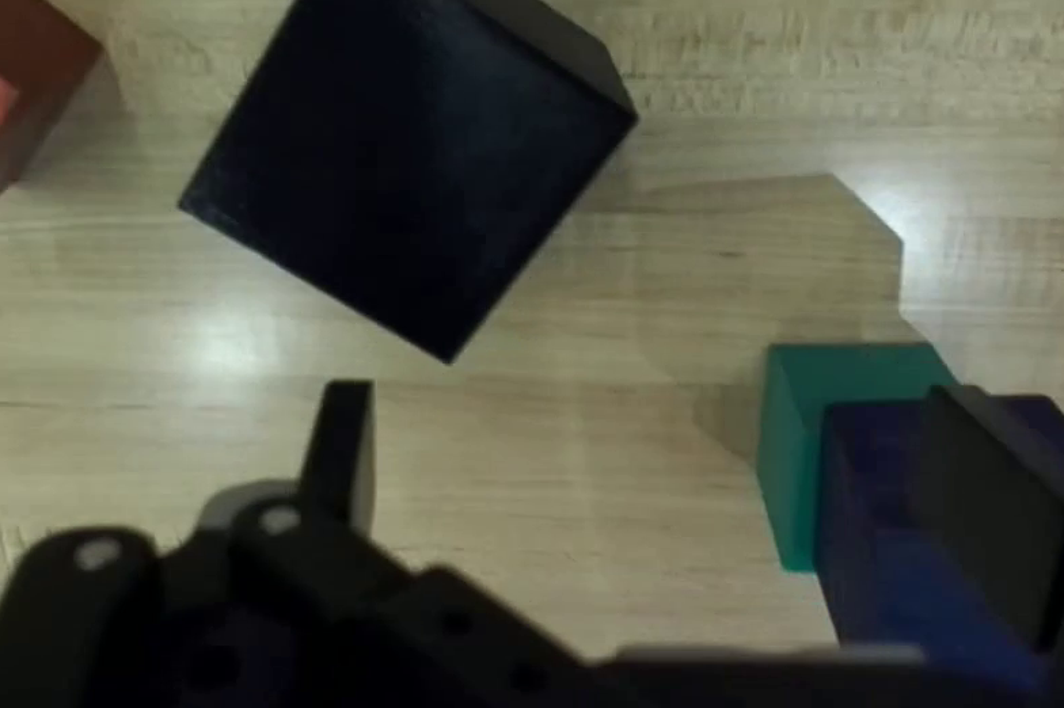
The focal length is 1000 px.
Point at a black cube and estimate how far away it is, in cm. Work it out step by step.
Position in the image: (430, 121)
Edge pixels: (270, 44), (562, 215)
Size in the image = √((562 − 270)² + (215 − 44)²) = 338 px
Actual size ≈ 6.3 cm
Distance from the camera = focal length × actual size ÷ size in the image = 1000 × 6.3 ÷ 338 = 18.6 cm
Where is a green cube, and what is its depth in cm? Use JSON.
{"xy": [823, 375], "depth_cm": 26.5}
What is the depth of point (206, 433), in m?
0.305
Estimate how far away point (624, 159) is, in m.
0.261
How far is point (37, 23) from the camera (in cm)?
23.7
